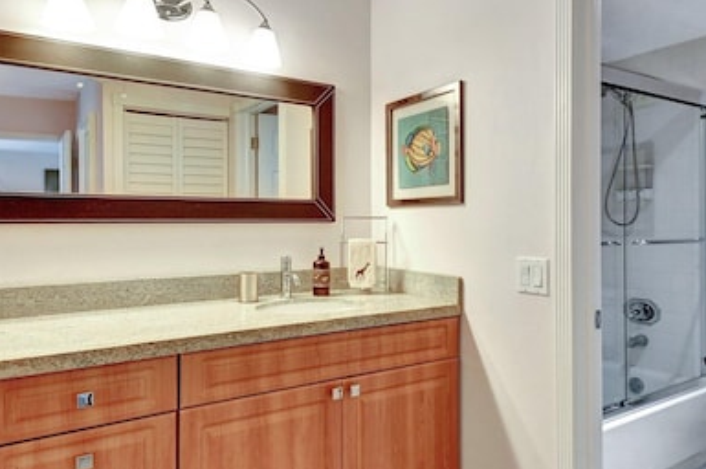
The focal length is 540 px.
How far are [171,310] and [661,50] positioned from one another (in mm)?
2949

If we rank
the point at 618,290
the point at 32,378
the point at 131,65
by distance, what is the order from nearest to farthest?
the point at 32,378
the point at 131,65
the point at 618,290

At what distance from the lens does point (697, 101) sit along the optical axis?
2.88 m

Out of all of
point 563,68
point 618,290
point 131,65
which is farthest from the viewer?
point 618,290

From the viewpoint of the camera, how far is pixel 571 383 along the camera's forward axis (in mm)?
1593

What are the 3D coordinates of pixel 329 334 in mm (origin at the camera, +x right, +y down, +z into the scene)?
(-75, 307, 1675)

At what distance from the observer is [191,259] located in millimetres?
2031

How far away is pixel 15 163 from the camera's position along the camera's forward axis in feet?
5.57

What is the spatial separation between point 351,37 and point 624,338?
212 cm

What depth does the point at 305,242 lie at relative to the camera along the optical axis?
7.53 ft

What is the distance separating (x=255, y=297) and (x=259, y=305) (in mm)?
48

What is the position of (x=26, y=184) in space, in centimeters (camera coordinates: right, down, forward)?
(-104, -16, 172)

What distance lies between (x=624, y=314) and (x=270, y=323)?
2.22 metres

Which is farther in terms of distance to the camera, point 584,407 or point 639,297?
point 639,297

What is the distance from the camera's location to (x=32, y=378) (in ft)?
4.01

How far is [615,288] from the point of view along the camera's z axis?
9.70 ft

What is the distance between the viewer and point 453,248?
79.5 inches

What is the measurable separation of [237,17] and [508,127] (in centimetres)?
114

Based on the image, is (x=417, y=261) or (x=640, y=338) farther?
(x=640, y=338)

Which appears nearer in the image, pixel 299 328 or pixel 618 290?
pixel 299 328

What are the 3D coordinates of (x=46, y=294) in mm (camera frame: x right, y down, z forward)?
(-986, 191, 1738)

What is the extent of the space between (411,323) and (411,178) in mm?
627

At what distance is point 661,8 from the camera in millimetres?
2529
